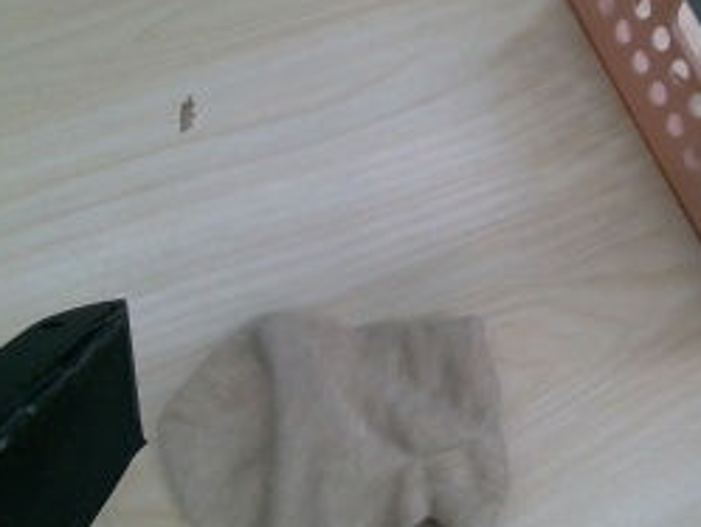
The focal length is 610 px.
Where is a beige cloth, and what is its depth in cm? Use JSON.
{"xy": [333, 443], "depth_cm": 22.1}
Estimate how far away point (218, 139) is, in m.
0.246
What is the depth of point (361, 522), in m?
0.213
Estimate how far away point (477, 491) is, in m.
0.203
